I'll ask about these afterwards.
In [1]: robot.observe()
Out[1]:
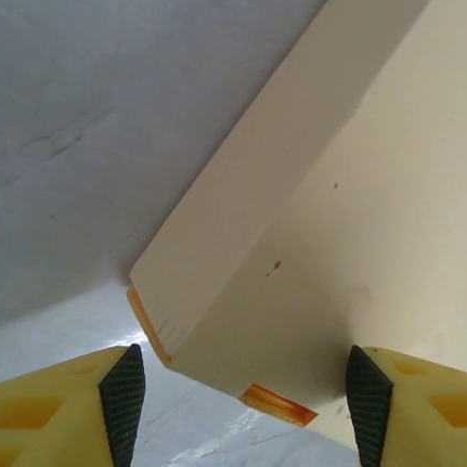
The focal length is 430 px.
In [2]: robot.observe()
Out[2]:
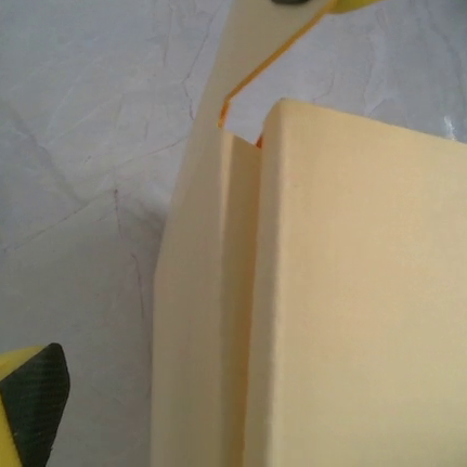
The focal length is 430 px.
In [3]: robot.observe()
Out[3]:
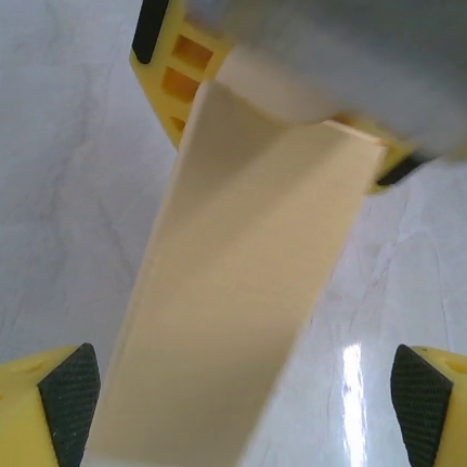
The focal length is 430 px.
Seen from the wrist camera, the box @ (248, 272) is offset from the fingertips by 0.1 centimetres to the right.
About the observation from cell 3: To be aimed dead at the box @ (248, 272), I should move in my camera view up.
